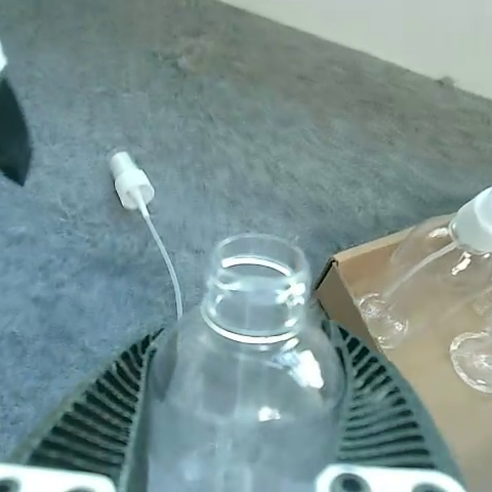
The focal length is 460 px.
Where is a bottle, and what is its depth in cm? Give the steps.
Pixel: (444, 260)
Opposite edges: (441, 219), (484, 285)
Apparent span = √((484 - 441)² + (285 - 219)²) = 79 px
Physical span ≈ 3.8 cm
Depth = focal length · physical span / apparent span = 460 · 3.8 / 79 = 22.1 cm
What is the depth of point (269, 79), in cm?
40.5
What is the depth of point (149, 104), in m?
0.374
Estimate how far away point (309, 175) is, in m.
0.349
